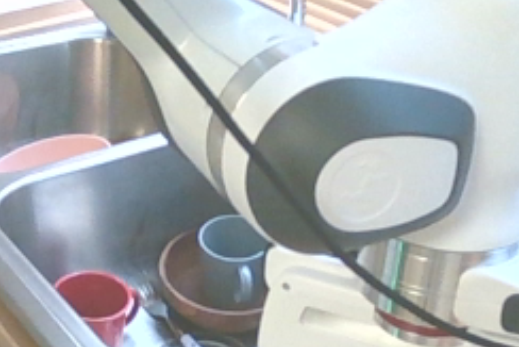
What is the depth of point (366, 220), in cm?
37.6
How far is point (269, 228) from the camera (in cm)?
38.2
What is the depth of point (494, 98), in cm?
38.2
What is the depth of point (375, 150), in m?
0.359
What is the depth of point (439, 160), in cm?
37.0
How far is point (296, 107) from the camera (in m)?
0.355
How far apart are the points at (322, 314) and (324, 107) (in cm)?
18.6
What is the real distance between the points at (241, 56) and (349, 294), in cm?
16.3
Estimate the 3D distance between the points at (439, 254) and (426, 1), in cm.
12.4
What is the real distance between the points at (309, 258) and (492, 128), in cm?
15.0
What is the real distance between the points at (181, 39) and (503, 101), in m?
0.163
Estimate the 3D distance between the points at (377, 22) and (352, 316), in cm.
18.6
